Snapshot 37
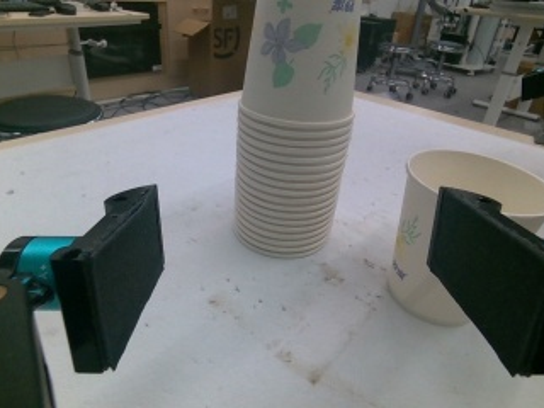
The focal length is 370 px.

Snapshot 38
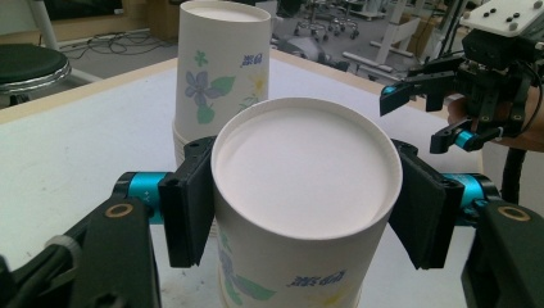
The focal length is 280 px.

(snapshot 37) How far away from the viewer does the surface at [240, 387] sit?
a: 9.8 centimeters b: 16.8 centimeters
b

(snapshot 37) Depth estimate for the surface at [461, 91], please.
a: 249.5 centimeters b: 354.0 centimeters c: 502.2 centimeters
b

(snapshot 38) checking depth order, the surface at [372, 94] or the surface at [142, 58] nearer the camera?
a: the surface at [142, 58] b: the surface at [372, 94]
b

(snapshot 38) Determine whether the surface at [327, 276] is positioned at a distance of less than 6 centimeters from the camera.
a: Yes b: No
b

